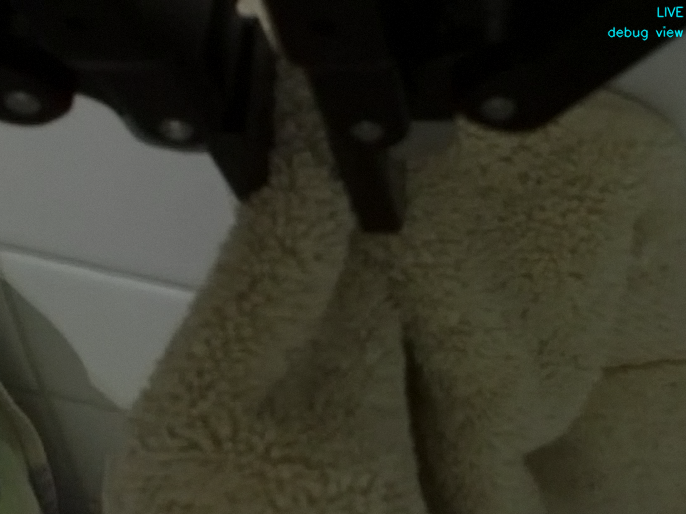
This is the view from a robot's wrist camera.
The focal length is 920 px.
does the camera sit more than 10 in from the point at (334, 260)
no

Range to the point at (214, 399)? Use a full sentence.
Along the camera's viewing axis, the point at (214, 399) is 6 in out.

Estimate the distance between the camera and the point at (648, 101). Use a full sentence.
The point at (648, 101) lies at roughly 7 in from the camera.

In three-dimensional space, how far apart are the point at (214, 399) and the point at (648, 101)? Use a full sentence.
Measured in 3D, the distance from the point at (214, 399) to the point at (648, 101) is 4 in.

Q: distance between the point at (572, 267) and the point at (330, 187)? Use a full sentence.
The direct distance between the point at (572, 267) and the point at (330, 187) works out to 2 in.

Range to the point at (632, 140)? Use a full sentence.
Along the camera's viewing axis, the point at (632, 140) is 7 in out.

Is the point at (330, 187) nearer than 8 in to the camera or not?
yes

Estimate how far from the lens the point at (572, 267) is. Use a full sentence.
The point at (572, 267) sits 7 in from the camera.

